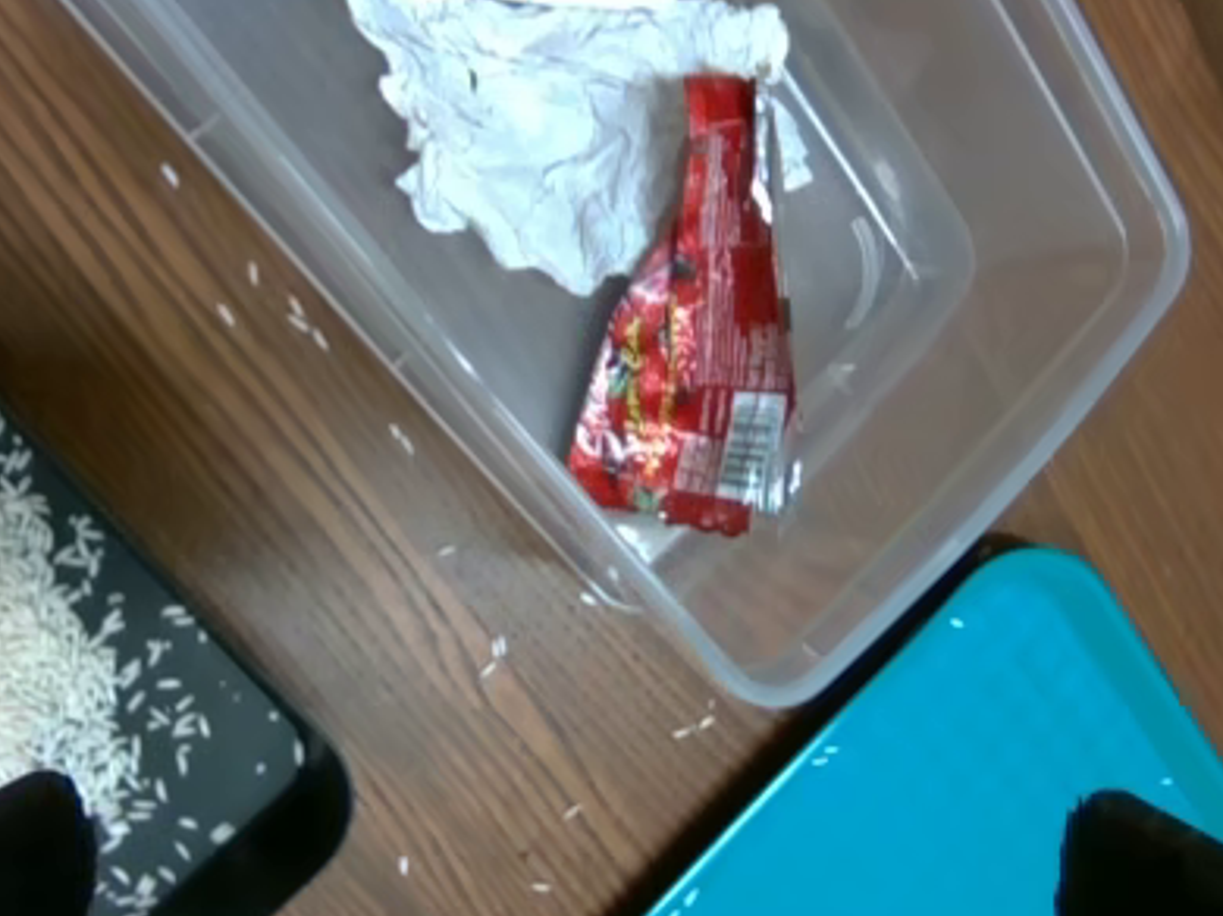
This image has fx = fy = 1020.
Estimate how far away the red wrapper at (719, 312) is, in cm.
29.8
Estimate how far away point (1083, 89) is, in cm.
26.9
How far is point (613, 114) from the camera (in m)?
0.31
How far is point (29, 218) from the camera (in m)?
0.27
